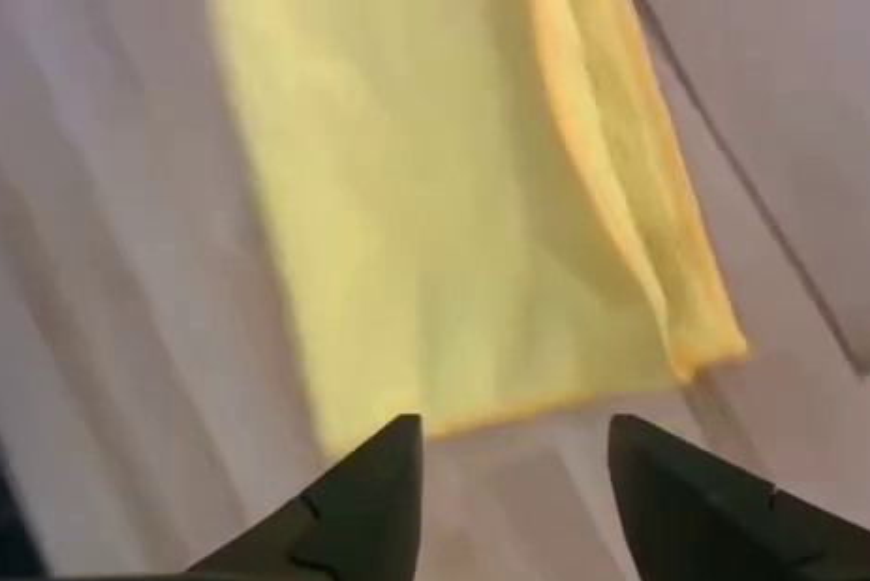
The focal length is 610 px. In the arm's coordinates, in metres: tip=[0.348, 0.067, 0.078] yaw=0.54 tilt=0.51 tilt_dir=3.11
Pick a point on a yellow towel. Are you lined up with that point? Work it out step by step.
Yellow towel: pixel (489, 247)
Going straight down, the gripper lands at: (625, 371)
Offset right in the picture ≈ -0.045 m
Offset up in the picture ≈ 0.038 m
Picture right, in the arm's axes = (cos(yaw), sin(yaw)) = (cos(0.54), sin(0.54)) = (0.858, 0.514)
Picture up, in the arm's axes = (-sin(yaw), cos(yaw)) = (-0.514, 0.858)
Move = offset right × picture right + offset up × picture up = -0.045 × (0.858, 0.514) + 0.038 × (-0.514, 0.858) = (-0.058, 0.009) m
New position = tip + move = (0.348, 0.067) + (-0.058, 0.009) = (0.290, 0.076) m
Distance to move = √((-0.058)² + 0.009²) = 0.059 m
Lined up (within 0.02 m)? 0.059 ≥ 0.02, so no
